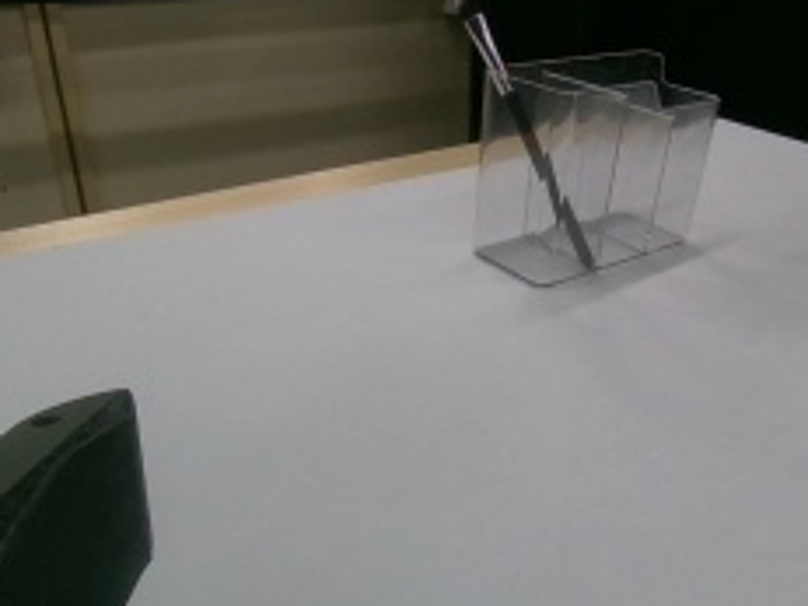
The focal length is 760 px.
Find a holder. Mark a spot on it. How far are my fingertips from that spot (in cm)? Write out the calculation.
Where the fingertips would meet: at (488, 419), depth ≈ 11.4 cm
Holder: at (620, 124), depth ≈ 37.4 cm
Forward = object depth − fingertip depth = 37.4 − 11.4 = 26.0 cm
Right of the fingertips ≈ 8.7 cm
Down from the fingertips ≈ -12.8 cm
Distance = √(forward² + right² + down²) = √(26.0² + 8.7² + (-12.8)²) = 30.3 cm
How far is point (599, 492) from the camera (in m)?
0.265
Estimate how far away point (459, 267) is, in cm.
41.8
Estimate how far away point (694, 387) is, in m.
0.325
